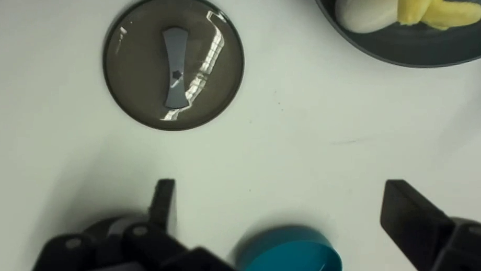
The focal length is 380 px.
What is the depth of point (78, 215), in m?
0.37
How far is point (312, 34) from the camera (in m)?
0.32
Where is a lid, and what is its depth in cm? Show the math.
Location: (144, 71)
Endpoints: (102, 61), (243, 61)
Span in the image = 243 - 102 = 141 px
True span ≈ 11.4 cm
Distance from the camera = focal length × true span / span in the image = 380 × 11.4 / 141 = 30.7 cm
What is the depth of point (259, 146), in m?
0.36
